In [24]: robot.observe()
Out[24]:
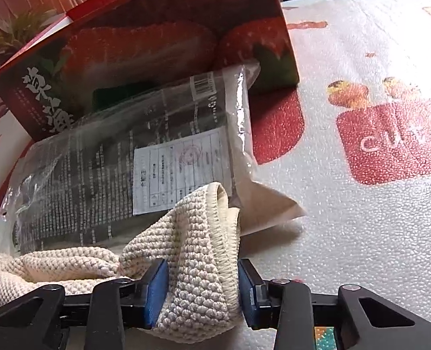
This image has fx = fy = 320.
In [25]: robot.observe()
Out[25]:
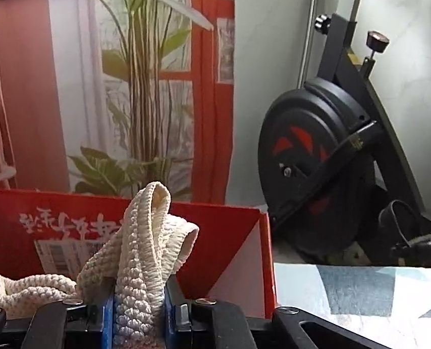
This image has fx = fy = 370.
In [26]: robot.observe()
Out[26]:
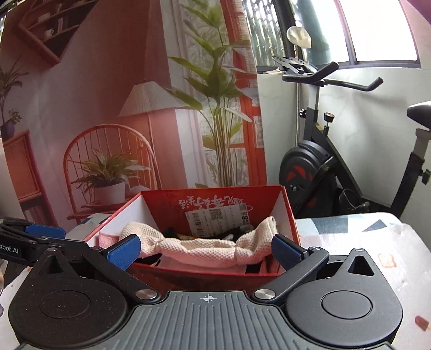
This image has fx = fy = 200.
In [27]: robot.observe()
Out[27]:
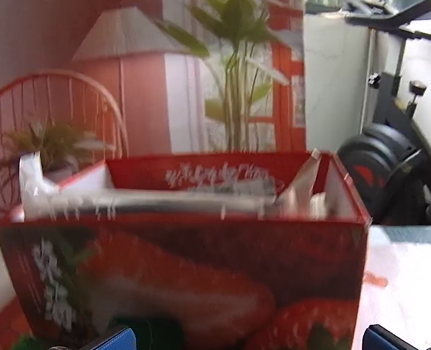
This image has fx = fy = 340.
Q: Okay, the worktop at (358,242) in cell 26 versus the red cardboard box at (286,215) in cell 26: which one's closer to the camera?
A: The red cardboard box is closer to the camera.
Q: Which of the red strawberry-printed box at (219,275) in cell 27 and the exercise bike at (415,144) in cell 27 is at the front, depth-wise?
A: The red strawberry-printed box is closer to the camera.
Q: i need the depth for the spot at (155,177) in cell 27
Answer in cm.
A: The camera is 46.4 centimeters from the spot at (155,177) in cell 27.
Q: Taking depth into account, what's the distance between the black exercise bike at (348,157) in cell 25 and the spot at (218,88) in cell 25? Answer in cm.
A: They're about 34.2 centimeters apart.
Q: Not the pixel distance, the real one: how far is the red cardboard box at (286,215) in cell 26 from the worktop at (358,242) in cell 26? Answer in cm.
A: ~22.8 centimeters
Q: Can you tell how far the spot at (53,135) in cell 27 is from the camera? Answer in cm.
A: Depth: 79.5 centimeters.
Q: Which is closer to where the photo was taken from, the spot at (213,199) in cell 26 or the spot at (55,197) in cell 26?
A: The spot at (213,199) in cell 26 sits closer.
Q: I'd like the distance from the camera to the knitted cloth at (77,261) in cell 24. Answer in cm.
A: Depth: 16.9 centimeters.
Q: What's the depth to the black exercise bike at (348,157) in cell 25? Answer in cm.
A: Roughly 85.1 centimeters.
